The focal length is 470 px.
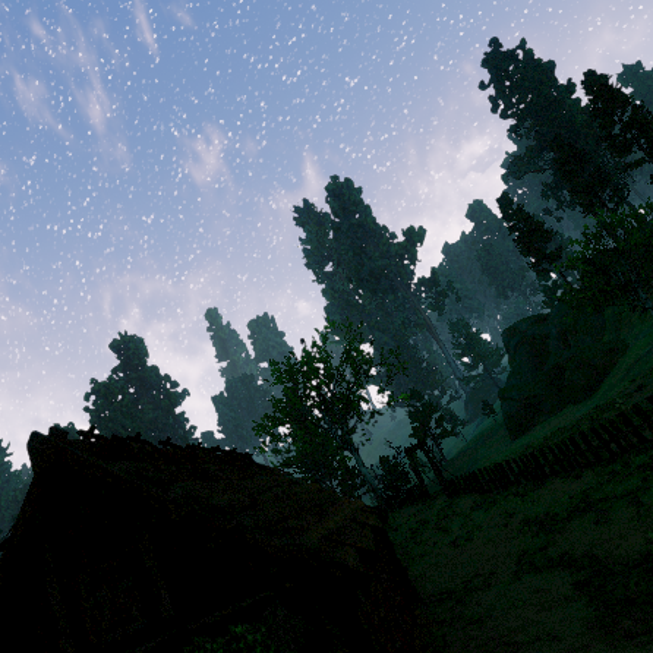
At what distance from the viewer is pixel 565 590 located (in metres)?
12.1

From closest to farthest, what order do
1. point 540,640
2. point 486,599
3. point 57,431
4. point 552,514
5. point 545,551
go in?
point 57,431
point 540,640
point 486,599
point 545,551
point 552,514

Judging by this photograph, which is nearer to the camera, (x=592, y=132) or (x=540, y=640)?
(x=540, y=640)

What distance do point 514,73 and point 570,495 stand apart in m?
80.6

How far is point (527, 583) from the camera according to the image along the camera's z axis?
13.8 meters

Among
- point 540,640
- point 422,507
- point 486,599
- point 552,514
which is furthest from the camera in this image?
point 422,507

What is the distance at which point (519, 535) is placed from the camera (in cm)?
1728

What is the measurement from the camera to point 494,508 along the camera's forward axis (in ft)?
68.0

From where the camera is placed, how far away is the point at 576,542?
14.7 metres

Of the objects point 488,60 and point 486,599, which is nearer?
point 486,599

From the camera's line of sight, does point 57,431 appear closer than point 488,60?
Yes

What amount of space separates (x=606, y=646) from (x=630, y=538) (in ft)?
17.1

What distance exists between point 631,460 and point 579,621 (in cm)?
738

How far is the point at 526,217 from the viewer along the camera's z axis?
66.0 metres

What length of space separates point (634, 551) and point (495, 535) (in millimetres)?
6812

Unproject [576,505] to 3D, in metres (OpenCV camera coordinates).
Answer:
(8.45, 6.22, 16.10)

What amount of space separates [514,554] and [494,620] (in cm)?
501

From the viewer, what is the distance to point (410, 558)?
22.2 metres

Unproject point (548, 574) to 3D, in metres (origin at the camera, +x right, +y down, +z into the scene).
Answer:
(6.61, 7.52, 13.86)

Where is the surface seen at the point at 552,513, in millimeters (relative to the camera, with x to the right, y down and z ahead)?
(8061, 6813, 16855)

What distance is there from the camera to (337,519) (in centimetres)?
1151

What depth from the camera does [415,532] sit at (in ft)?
83.7

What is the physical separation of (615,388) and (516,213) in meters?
35.4
